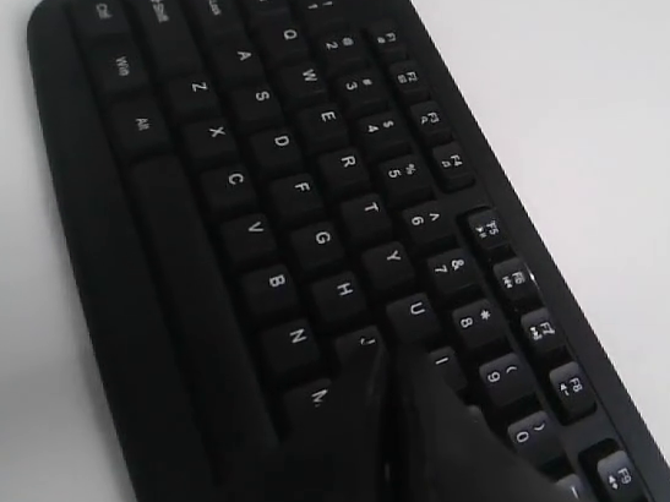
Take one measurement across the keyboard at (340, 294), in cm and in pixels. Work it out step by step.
True size ≈ 14.7 cm
Edges: (97, 358), (542, 241)
Size in the image = √((542 − 97)² + (358 − 241)²) = 460 px
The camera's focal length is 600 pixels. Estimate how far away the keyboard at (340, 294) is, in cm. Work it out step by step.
Depth = focal length × true size ÷ size in the image = 600 × 14.7 ÷ 460 = 19.2 cm
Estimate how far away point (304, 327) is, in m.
0.181
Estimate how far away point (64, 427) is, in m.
0.174
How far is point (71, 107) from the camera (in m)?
0.202
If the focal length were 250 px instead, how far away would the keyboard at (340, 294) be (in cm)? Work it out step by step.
Depth = focal length × true size ÷ size in the image = 250 × 14.7 ÷ 460 = 8.0 cm
